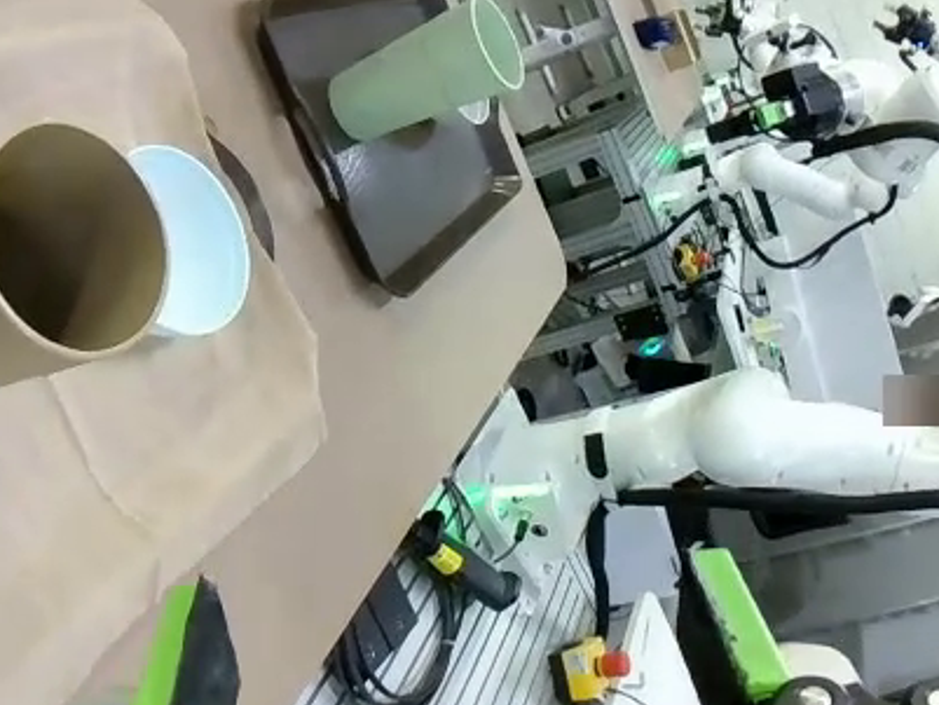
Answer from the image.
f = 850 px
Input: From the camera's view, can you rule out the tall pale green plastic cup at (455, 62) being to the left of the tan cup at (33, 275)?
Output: yes
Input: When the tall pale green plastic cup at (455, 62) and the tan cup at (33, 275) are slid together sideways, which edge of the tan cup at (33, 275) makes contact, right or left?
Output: right
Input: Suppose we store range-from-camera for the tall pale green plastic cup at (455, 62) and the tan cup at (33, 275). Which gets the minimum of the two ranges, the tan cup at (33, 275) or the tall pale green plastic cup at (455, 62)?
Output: the tan cup
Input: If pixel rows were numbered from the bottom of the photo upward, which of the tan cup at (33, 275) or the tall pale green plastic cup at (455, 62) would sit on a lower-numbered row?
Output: the tan cup
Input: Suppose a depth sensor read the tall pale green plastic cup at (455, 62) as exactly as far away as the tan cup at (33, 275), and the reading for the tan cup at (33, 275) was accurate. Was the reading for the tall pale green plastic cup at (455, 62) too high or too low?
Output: too low
